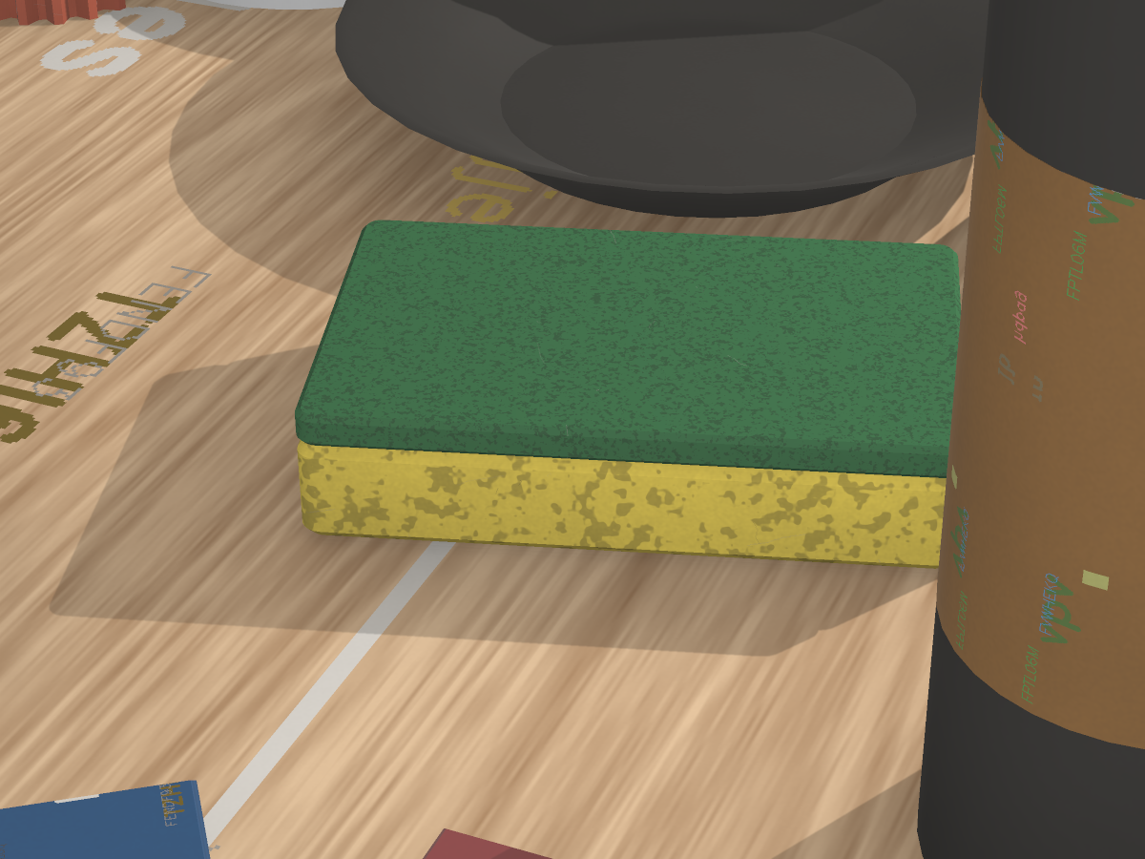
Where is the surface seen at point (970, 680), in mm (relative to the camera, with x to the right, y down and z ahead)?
(52, 33, 335)

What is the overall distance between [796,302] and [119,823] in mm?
173

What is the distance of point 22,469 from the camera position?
0.450m

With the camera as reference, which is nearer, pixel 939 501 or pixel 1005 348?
pixel 1005 348

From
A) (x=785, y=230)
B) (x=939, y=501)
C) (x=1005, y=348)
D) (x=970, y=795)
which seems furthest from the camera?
(x=785, y=230)

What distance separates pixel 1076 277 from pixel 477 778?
131mm

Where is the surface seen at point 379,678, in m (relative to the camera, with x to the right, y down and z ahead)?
(-0.030, 0.039, 0.399)

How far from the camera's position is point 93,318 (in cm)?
49.6

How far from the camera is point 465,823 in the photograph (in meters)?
0.370

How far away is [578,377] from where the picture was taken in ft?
1.405

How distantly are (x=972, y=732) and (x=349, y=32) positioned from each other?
273 mm

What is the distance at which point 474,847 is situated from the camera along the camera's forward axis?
323 mm

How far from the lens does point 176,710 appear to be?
392 mm

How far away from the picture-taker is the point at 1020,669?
0.325 m

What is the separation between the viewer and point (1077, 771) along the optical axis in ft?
1.071

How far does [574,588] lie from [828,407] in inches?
2.01

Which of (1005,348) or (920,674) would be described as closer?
(1005,348)
